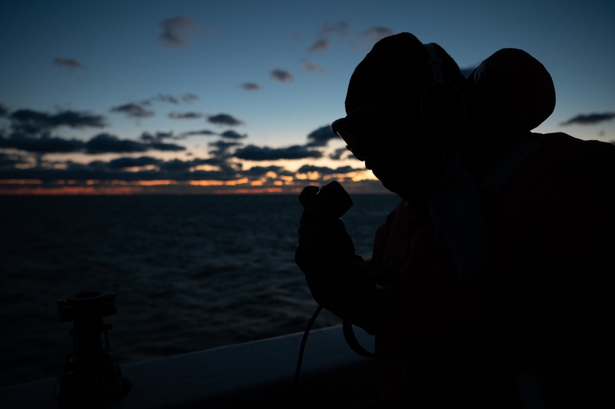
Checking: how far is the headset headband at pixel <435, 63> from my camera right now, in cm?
61.0 centimeters
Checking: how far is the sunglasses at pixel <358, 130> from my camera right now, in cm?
65.2 centimeters
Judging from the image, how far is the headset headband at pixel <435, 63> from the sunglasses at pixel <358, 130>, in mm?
144 millimeters
